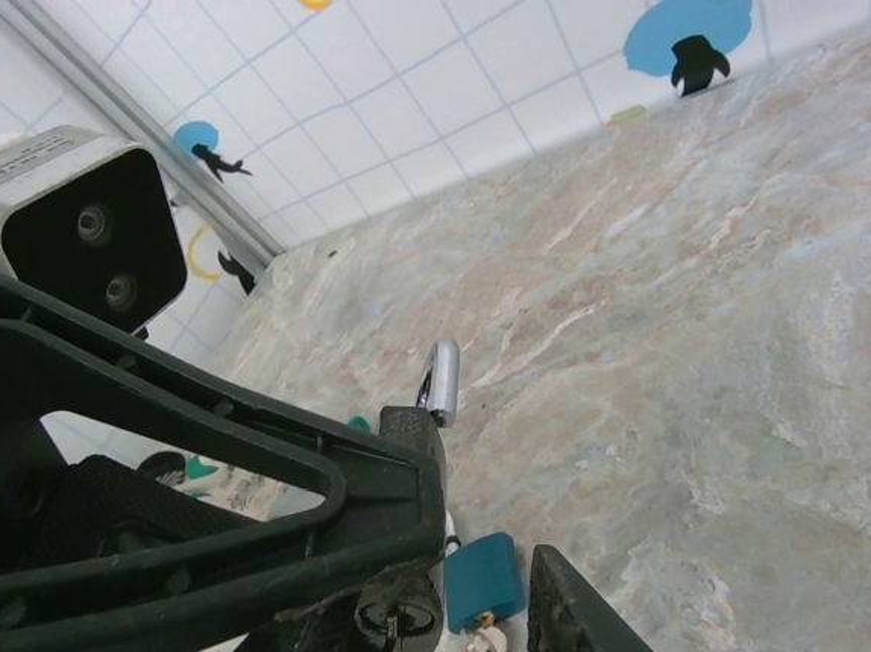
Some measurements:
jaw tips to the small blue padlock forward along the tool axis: 126 mm.
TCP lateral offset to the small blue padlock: Right 22 mm.
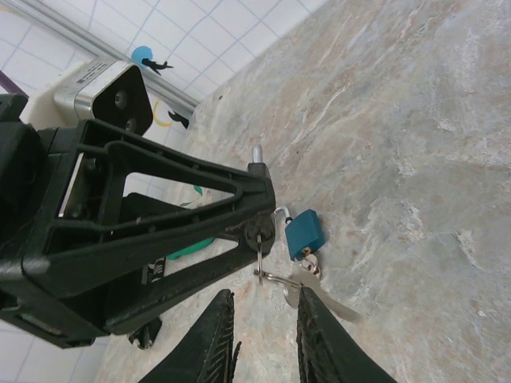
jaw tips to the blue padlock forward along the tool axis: 164 mm.
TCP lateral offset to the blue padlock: Right 37 mm.
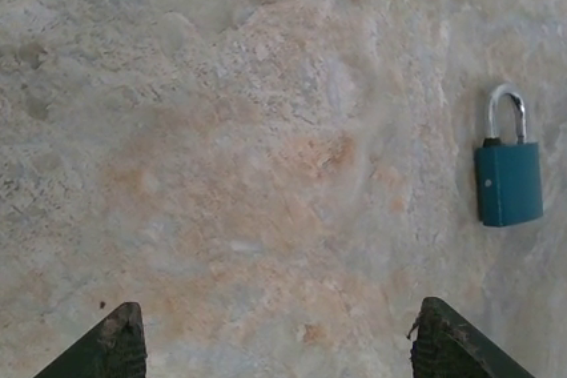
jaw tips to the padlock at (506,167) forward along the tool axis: 125 mm.
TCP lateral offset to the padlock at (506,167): Right 98 mm.
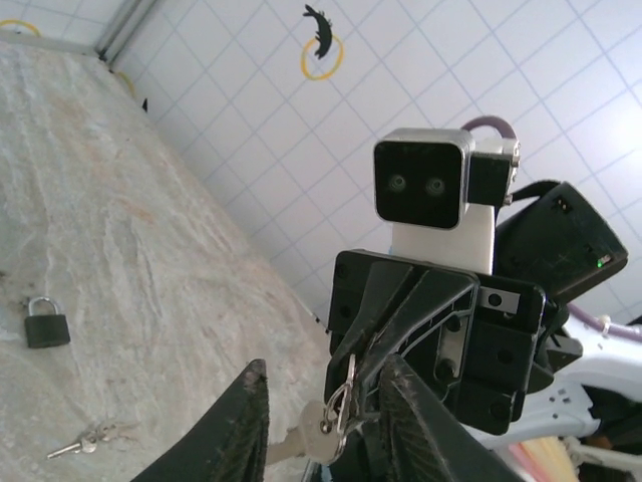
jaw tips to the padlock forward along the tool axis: 207 mm.
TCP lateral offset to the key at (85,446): Left 203 mm.
